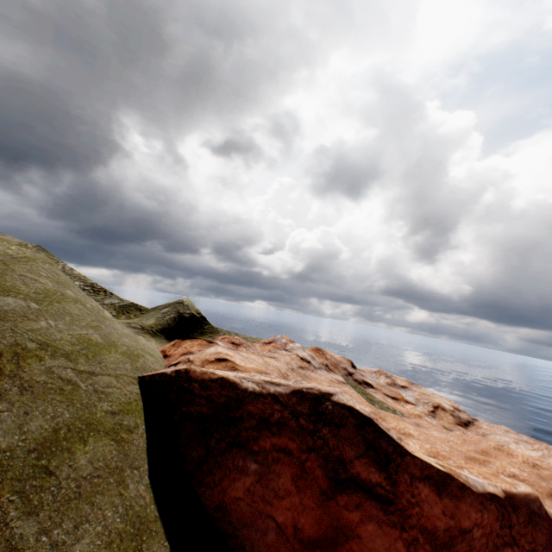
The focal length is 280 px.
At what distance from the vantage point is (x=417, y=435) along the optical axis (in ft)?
53.7

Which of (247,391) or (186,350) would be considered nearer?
(247,391)

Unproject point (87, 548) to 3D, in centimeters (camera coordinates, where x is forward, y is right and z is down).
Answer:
(766, -523, 755)

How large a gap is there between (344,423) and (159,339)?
891 inches

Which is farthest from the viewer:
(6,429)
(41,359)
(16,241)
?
(16,241)

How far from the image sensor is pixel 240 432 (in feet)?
40.6

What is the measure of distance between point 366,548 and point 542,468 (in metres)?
19.5

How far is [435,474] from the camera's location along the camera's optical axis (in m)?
11.6

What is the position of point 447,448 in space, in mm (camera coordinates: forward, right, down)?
(18750, 11631, 11689)

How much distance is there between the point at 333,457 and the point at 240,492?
418 cm

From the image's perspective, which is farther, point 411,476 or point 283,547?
point 411,476

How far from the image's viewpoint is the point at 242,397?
1303 centimetres

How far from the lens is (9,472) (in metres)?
7.64

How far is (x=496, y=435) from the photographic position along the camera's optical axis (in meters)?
28.6

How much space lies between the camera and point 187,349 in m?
18.1

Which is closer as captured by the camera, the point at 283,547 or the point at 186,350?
the point at 283,547

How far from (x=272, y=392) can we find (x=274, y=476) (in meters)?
3.29

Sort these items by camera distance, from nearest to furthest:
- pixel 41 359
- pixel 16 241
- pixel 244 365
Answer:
1. pixel 41 359
2. pixel 244 365
3. pixel 16 241

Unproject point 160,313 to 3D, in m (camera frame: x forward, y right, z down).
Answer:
(32.84, -13.70, 4.46)

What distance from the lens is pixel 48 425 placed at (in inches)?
357

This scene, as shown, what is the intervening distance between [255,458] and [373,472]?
5.03 m

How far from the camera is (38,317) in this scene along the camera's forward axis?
1195cm

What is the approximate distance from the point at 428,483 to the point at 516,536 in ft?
18.3
